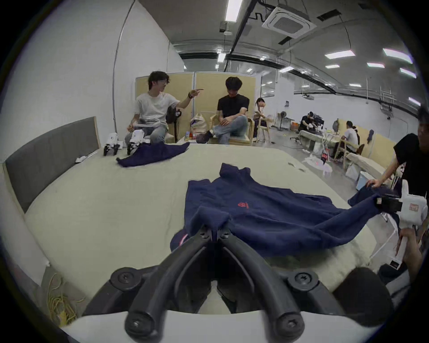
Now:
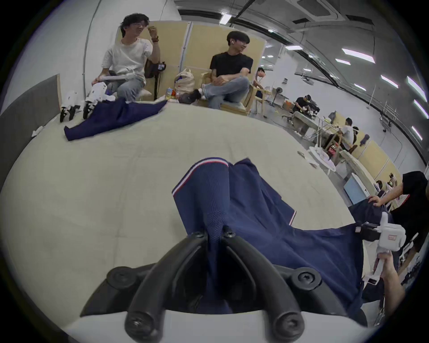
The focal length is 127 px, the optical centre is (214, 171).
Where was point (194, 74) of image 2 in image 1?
[204, 117]
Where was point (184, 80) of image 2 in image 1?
[198, 124]
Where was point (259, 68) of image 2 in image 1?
[259, 99]
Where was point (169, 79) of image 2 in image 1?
[185, 123]
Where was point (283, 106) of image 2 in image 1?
[291, 128]
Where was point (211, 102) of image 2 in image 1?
[221, 139]
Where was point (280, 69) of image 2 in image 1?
[280, 93]
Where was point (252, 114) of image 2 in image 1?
[261, 142]
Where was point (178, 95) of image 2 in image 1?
[195, 136]
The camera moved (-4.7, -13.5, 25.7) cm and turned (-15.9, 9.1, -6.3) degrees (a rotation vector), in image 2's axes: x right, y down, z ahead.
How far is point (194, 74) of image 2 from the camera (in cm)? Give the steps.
Match in image 1: (204, 117)
Lens distortion: too large to triangulate
Depth by eye ~ 132.5 cm
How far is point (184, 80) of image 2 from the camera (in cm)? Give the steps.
Match in image 1: (198, 124)
Lens distortion: too large to triangulate
Depth by eye ~ 123.7 cm
